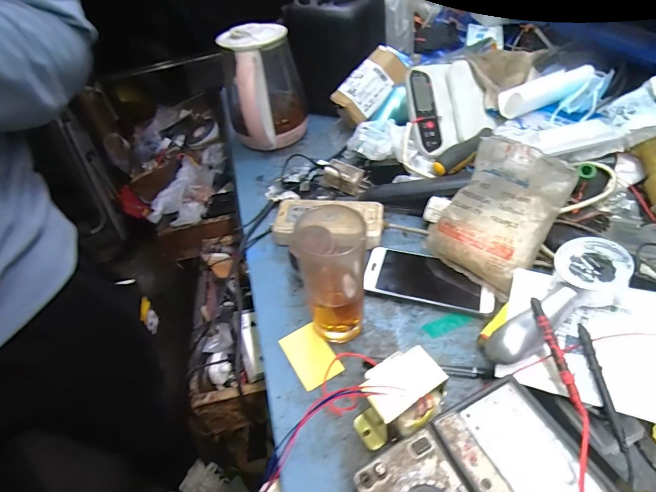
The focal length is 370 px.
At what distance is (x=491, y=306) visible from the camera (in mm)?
416

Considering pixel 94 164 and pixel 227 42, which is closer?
pixel 227 42

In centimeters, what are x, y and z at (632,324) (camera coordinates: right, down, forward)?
(28.0, 7.2, 34.1)

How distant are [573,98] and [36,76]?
60.1cm

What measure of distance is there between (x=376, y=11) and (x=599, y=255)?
61.1 centimetres

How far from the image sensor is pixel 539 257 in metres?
0.42

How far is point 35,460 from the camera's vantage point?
0.55 m

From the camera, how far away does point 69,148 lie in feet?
4.61

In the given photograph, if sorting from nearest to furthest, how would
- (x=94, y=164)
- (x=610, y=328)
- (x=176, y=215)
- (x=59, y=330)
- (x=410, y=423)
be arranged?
1. (x=410, y=423)
2. (x=610, y=328)
3. (x=59, y=330)
4. (x=176, y=215)
5. (x=94, y=164)

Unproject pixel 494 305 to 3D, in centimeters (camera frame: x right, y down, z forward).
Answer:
(18.7, 6.7, 41.7)

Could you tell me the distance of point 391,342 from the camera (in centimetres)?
41.0

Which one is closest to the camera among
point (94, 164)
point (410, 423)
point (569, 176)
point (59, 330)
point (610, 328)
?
point (410, 423)

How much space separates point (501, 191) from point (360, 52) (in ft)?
1.41

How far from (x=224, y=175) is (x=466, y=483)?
82.7 centimetres

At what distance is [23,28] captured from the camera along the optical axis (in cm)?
30.5

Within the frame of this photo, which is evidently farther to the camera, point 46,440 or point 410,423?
point 46,440

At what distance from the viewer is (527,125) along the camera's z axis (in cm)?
52.9

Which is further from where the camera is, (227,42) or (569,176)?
(227,42)

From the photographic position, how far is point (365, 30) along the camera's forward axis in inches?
27.41

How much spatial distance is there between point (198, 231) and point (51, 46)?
0.46 meters

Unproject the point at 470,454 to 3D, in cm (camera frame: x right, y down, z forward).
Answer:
(11.0, 16.1, 28.6)

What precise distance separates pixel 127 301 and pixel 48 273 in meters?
0.16

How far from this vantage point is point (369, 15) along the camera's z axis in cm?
69.5
